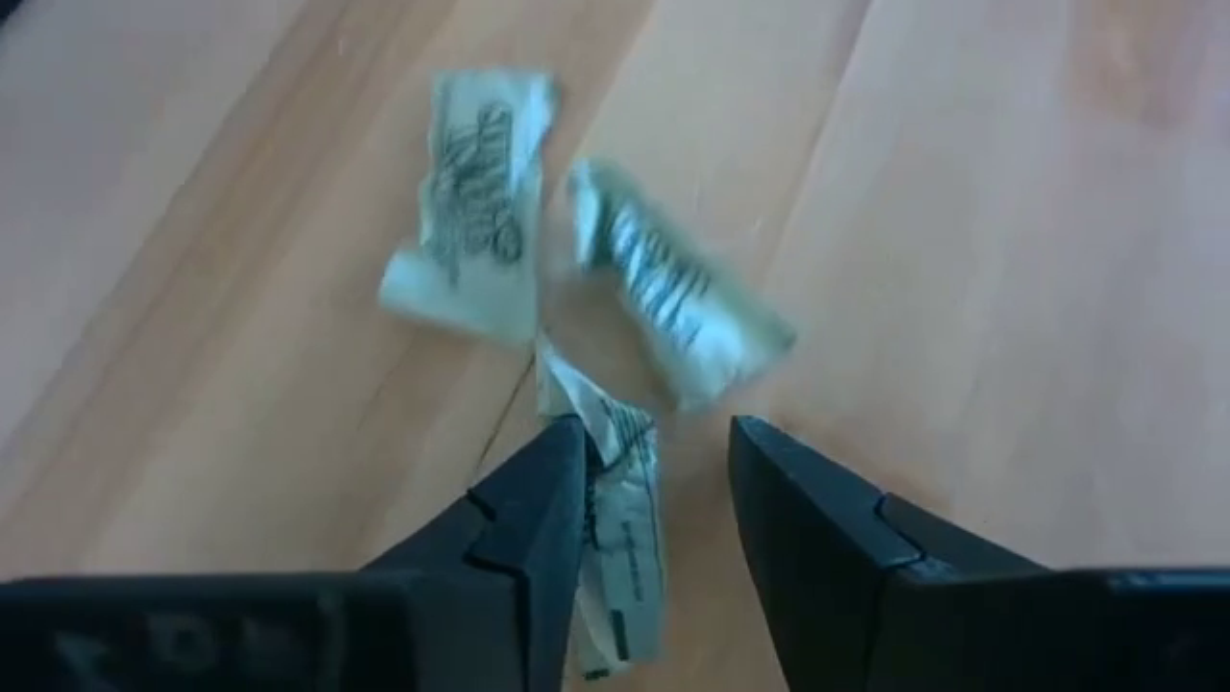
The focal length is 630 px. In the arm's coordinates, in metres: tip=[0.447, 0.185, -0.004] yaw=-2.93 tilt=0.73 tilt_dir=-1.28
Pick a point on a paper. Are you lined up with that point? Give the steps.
Paper: at (458, 281)
Where the gripper would land if it went straight down: (673, 452)
Error right in the picture ≈ -0.038 m
Error up in the picture ≈ 0.030 m
Picture right, in the arm's axes = (cos(yaw), sin(yaw)) = (cos(-2.93), sin(-2.93)) = (-0.978, -0.210)
Picture up, in the arm's axes = (-sin(yaw), cos(yaw)) = (0.210, -0.978)
Move = error right × picture right + error up × picture up = -0.038 × (-0.978, -0.210) + 0.030 × (0.210, -0.978) = (0.043, -0.021) m
Target = tip + move = (0.447, 0.185) + (0.043, -0.021) = (0.490, 0.164) m
Distance to move = √(0.043² + (-0.021)²) = 0.048 m
Lined up (within 0.02 m)? 0.048 ≥ 0.02, so no
